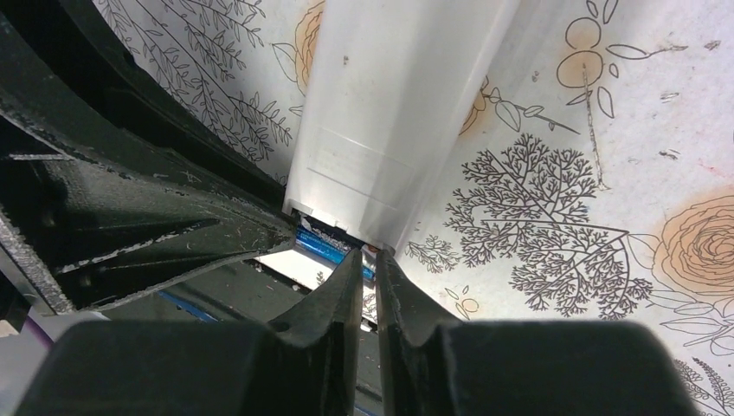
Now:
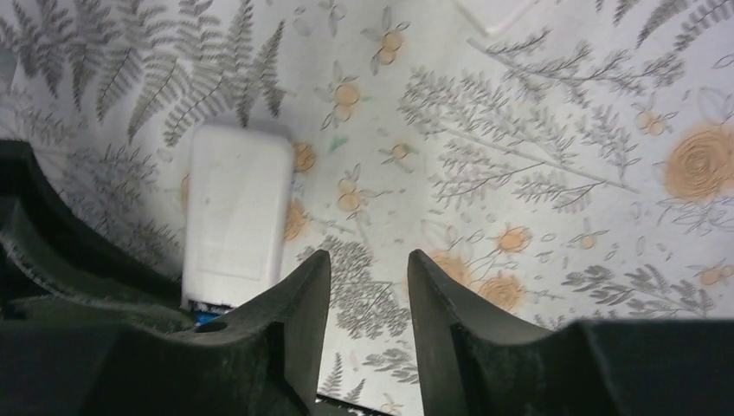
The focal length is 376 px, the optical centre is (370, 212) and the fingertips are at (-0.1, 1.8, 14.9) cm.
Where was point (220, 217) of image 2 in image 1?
[362, 89]
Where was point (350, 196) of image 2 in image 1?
[588, 56]
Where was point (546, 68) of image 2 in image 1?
out of view
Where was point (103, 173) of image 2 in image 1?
[196, 18]
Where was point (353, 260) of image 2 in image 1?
[563, 182]
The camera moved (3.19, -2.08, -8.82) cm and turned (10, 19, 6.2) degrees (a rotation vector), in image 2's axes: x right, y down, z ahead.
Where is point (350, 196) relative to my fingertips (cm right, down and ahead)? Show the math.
Match in image 1: (588, 56)
Lens distortion: small
With the camera's turn undone = (588, 56) rotated by (-10, -19, -6.2) degrees = (426, 129)
Shift in x = 426 - 350 = 76 px
Pixels from centre = 426 - 370 = 56 px
Depth = (focal length * move right - pixels from centre * move ahead) / shift = (376 * 3.19 - 56 * (-8.82)) / 76 = (1199.44 - (-493.92)) / 76 = 1693.36 / 76 = 22.3 cm
Right of the camera = (x - centre x) * depth / focal length = (350 - 370) * 22.3 / 376 = -1.2 cm
Down from the camera = (y - centre y) * depth / focal length = (196 - 212) * 22.3 / 376 = -0.9 cm
Offset = (right, down, depth) - fingertips = (-1.2, -0.9, 22.3) - (-0.1, 1.8, 14.9) = (-1.1, -2.7, 7.4) cm
Between the fingers? no
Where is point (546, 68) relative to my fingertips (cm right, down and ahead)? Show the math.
Match in image 1: out of view, so can't triangulate
Estimated depth ~ 20.4 cm
Right of the camera ~ 9.7 cm
Down from the camera ~ -7.9 cm
Offset = (right, down, depth) - fingertips = (9.7, -7.9, 20.4) - (-0.1, 1.8, 14.9) = (9.8, -9.7, 5.5) cm
Between the fingers? no
